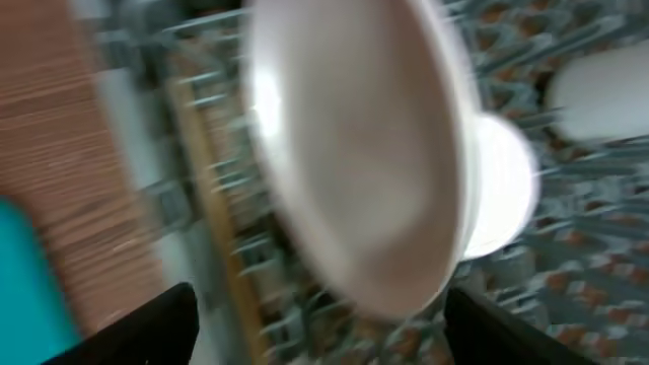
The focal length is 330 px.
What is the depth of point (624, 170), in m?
0.303
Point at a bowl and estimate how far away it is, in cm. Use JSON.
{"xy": [503, 193], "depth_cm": 21.3}
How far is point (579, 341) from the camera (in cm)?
31.0
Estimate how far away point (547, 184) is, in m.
0.299
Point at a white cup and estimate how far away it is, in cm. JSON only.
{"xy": [608, 91], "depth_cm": 22.9}
